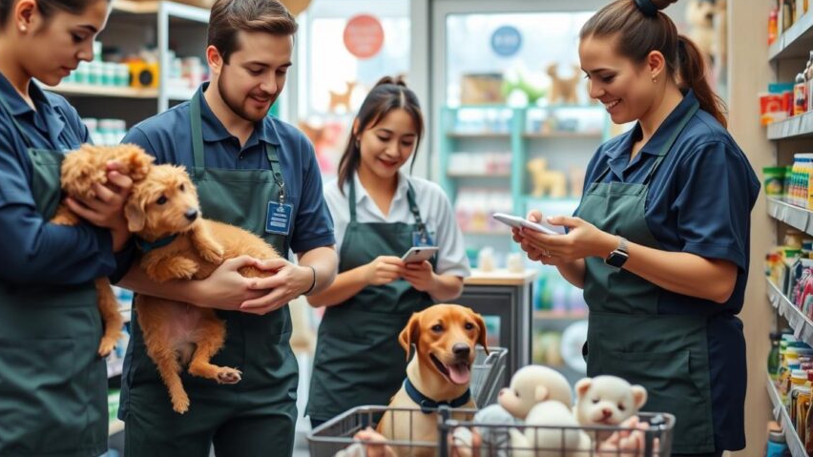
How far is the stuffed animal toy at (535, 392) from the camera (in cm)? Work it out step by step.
Edges: (498, 394), (572, 394)
Physical size ≈ 12.0 cm
Size in the image = 572 - 498 = 74 px
Focal length ≈ 1050 px
Distance from the camera = focal length · physical size / size in the image = 1050 · 12.0 / 74 = 170.3 cm
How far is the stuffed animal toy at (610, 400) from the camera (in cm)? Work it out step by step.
Edges: (575, 400), (647, 399)
Physical size ≈ 11.3 cm
Size in the image = √((647 - 575)² + (400 - 399)²) = 72 px
Distance from the camera = focal length · physical size / size in the image = 1050 · 11.3 / 72 = 164.8 cm
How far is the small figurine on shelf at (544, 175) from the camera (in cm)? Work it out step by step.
Edges: (529, 176), (567, 177)
Physical size ≈ 27.8 cm
Size in the image = √((567 - 529)² + (177 - 176)²) = 38 px
Distance from the camera = focal length · physical size / size in the image = 1050 · 27.8 / 38 = 768.2 cm
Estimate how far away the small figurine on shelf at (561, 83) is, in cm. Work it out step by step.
Edges: (555, 62), (555, 103)
Physical size ≈ 29.4 cm
Size in the image = 103 - 62 = 41 px
Distance from the camera = focal length · physical size / size in the image = 1050 · 29.4 / 41 = 752.9 cm
